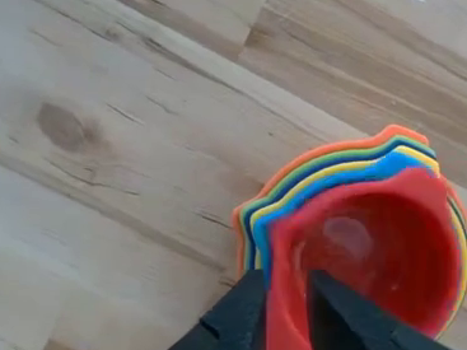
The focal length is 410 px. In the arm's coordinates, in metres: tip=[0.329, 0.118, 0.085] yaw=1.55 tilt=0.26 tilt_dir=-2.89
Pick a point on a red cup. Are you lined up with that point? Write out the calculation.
Red cup: pixel (377, 260)
Going straight down, the gripper lands at: (287, 262)
Error right in the image ≈ 0.033 m
Error up in the image ≈ -0.003 m
Image right, in the arm's axes = (cos(yaw), sin(yaw)) = (cos(1.55), sin(1.55)) = (0.021, 1.000)
Image up, in the arm's axes = (-sin(yaw), cos(yaw)) = (-1.000, 0.021)
Move = error right × image right + error up × image up = 0.033 × (0.021, 1.000) + (-0.003) × (-1.000, 0.021) = (0.004, 0.033) m
New position = tip + move = (0.329, 0.118) + (0.004, 0.033) = (0.333, 0.151) m
Length of the move = √(0.004² + 0.033²) = 0.033 m
Lined up (within 0.02 m)? 0.033 ≥ 0.02, so no
